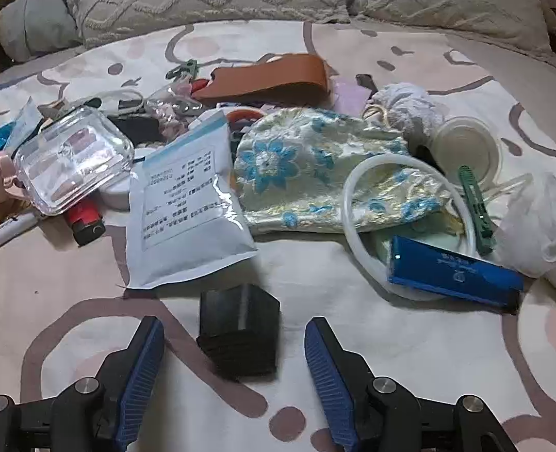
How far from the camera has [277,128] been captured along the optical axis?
0.161 meters

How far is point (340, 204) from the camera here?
5.94 inches

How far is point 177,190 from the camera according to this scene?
0.152 meters

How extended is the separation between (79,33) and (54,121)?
0.659 meters

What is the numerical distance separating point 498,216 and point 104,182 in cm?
24.5

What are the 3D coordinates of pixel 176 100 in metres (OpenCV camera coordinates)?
(-0.074, -0.096, 0.220)

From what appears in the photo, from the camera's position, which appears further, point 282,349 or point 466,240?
point 466,240

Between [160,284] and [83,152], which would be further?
[83,152]

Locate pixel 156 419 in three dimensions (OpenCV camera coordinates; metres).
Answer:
(-0.043, 0.071, 0.095)

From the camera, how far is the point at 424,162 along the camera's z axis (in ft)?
0.586

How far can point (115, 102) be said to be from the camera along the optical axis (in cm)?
23.6

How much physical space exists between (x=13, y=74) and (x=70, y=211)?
795 millimetres

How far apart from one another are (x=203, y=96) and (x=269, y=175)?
110 millimetres

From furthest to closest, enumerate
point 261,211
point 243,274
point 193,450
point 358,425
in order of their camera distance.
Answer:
1. point 261,211
2. point 243,274
3. point 193,450
4. point 358,425

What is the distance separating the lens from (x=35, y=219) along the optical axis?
0.555 feet

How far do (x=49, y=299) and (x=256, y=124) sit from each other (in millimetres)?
145

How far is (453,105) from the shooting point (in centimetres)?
26.4

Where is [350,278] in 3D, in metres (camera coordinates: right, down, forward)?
(0.033, 0.023, 0.140)

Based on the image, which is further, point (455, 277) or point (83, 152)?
point (83, 152)

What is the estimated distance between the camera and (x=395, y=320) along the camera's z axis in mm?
127

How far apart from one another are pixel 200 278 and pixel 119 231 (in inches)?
2.56

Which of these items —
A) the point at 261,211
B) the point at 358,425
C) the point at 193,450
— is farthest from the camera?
the point at 261,211

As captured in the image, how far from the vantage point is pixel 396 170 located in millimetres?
168
